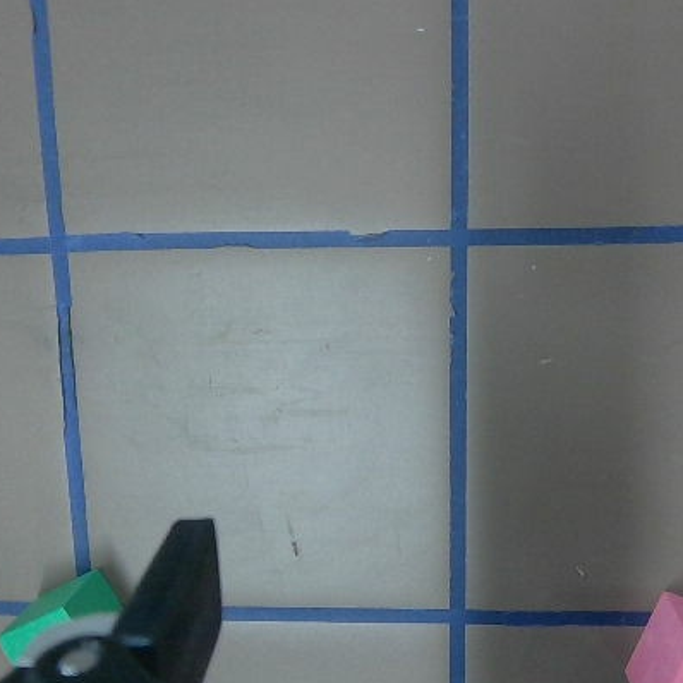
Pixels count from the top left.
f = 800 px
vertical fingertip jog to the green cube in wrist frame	Down 0.19 meters
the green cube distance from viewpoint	0.49 meters
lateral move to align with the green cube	Left 0.21 meters
